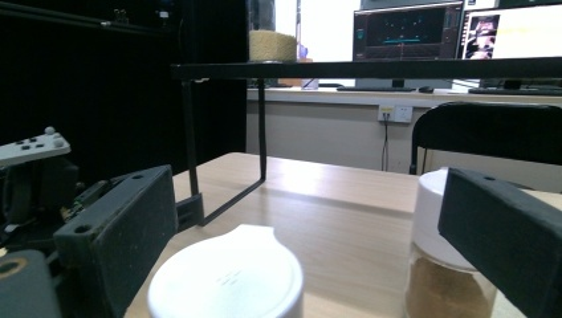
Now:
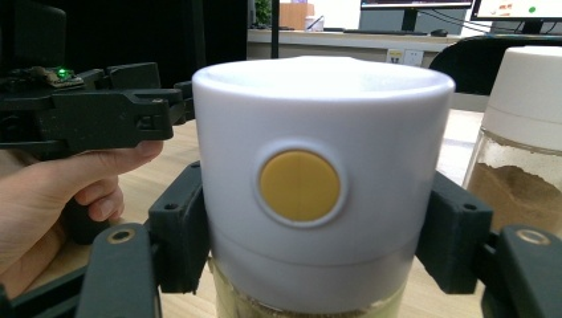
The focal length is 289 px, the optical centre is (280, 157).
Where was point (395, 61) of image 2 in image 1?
[385, 117]
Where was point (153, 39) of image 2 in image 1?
[160, 101]
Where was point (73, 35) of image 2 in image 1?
[88, 102]
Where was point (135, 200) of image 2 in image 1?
hidden
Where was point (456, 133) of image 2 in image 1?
hidden
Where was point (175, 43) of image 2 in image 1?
[181, 103]
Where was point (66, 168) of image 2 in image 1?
hidden
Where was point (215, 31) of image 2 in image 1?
[217, 93]
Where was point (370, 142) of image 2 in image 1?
out of view
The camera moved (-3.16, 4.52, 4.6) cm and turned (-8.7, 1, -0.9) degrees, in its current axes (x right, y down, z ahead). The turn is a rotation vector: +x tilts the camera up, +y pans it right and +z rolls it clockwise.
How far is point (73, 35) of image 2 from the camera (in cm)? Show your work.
Match in image 1: (88, 102)
Lens distortion: small
Without the rotation = (88, 102) rotated by (8.7, -1, 0.9) degrees = (73, 51)
Parallax in y = 51 − 35 = 16 px
Pixels from centre = 51 − 157 = -106 px
Depth = (focal length × move down − pixels from centre × move ahead) / parallax = (289 × 4.52 − (-106) × 4.6) / 16 = (1306.28 − (-487.6)) / 16 = 1793.88 / 16 = 112.1 cm
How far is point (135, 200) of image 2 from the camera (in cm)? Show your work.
Match in image 1: hidden, so can't triangulate
Depth by eye ≈ 24.8 cm
